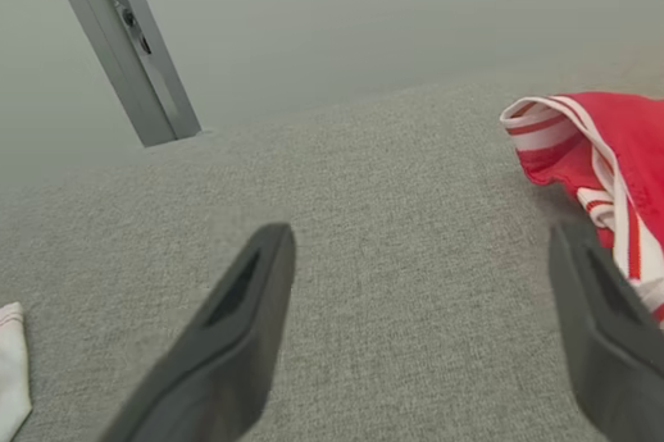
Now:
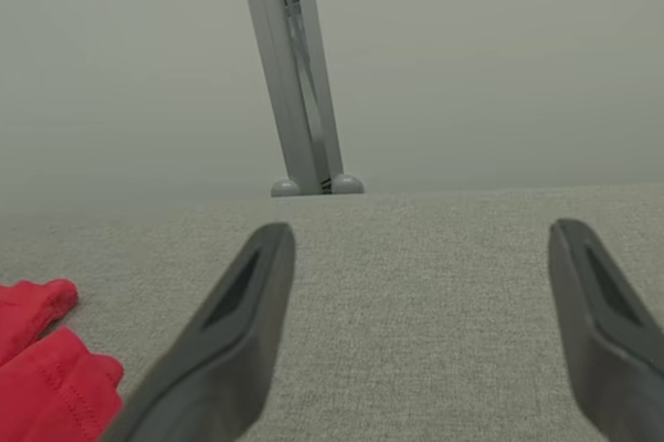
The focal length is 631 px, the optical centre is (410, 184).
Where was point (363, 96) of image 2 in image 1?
[203, 44]
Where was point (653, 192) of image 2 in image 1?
[488, 74]
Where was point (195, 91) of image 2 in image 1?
[17, 70]
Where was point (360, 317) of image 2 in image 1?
[177, 245]
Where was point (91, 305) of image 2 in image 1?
out of view
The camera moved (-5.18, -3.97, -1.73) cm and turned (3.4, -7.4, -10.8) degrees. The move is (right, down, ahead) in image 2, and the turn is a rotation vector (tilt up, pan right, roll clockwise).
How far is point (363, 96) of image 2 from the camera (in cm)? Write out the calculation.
In image 1: (203, 44)
Lens distortion: small
Corrected for the turn = (203, 44) rotated by (-3.4, 7.4, 10.8) degrees = (316, 59)
Shift in x = 316 - 363 = -47 px
Pixels from centre = 316 - 410 = -94 px
Depth = (focal length · move right - pixels from centre · move ahead) / shift = (631 · (-5.18) - (-94) · (-1.73)) / (-47) = (-3268.58 - 162.62) / (-47) = -3431.2 / (-47) = 73.0 cm
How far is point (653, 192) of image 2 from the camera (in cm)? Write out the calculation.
In image 1: (488, 74)
Lens distortion: small
Corrected for the turn = (488, 74) rotated by (-3.4, 7.4, 10.8) degrees = (587, 134)
Shift in x = 587 - 653 = -66 px
Pixels from centre = 587 - 410 = 177 px
Depth = (focal length · move right - pixels from centre · move ahead) / shift = (631 · (-5.18) - 177 · (-1.73)) / (-66) = (-3268.58 - (-306.21)) / (-66) = -2962.37 / (-66) = 44.9 cm
